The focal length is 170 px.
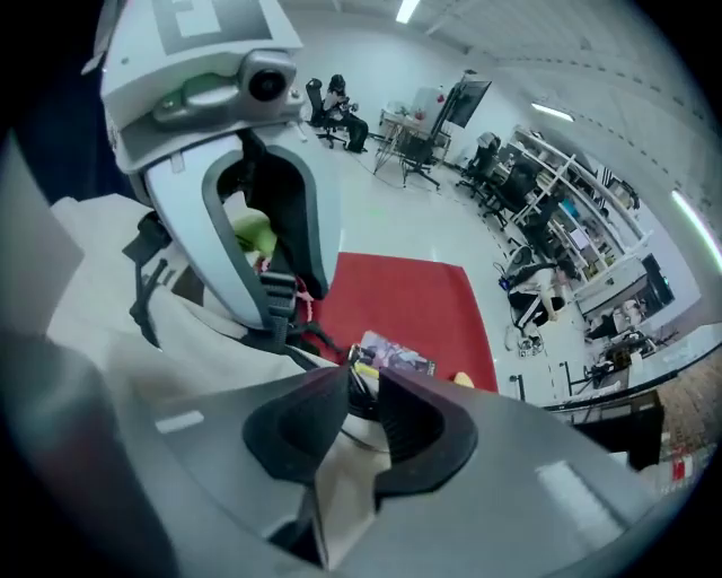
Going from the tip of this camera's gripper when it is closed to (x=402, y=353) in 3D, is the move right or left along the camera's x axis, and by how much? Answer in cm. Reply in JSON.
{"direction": "right", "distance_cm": 4.4}

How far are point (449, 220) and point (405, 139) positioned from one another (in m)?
1.86

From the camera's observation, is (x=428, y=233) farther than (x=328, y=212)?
Yes

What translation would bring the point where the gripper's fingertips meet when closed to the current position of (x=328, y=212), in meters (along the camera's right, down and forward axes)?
(-0.018, -0.102, 0.006)

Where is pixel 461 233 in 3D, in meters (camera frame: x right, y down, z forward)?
(1.167, -0.599, 1.837)

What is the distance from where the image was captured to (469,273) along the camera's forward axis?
147.9 centimetres

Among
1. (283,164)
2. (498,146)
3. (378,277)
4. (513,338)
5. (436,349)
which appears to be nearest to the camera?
(283,164)

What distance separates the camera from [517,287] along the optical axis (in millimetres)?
1329

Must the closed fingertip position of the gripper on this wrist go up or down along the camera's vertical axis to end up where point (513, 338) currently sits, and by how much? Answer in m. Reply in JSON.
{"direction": "down", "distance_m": 0.412}

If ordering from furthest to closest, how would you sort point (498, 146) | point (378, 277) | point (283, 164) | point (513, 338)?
point (498, 146) → point (513, 338) → point (378, 277) → point (283, 164)

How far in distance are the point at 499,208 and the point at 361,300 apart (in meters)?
3.37

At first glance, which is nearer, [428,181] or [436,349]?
[436,349]

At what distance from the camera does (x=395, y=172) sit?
2299mm

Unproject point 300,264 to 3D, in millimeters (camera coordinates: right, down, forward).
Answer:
(-45, -13, 116)

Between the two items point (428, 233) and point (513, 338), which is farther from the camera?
point (428, 233)

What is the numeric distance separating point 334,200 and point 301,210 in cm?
2.5

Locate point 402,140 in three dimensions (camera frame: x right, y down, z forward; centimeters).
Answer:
(68.3, -257.7, 251.6)

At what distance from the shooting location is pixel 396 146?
8.809 feet

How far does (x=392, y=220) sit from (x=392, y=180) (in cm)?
95.8

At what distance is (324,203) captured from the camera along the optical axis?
0.11 m

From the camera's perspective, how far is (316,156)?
10.5 cm

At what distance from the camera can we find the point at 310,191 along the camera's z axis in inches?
4.13

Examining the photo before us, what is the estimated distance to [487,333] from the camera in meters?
1.16

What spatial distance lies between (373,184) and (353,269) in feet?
6.78

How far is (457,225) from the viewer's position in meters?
1.91

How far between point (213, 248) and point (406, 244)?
149.8 centimetres

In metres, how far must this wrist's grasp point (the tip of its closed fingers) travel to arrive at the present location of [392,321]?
0.10
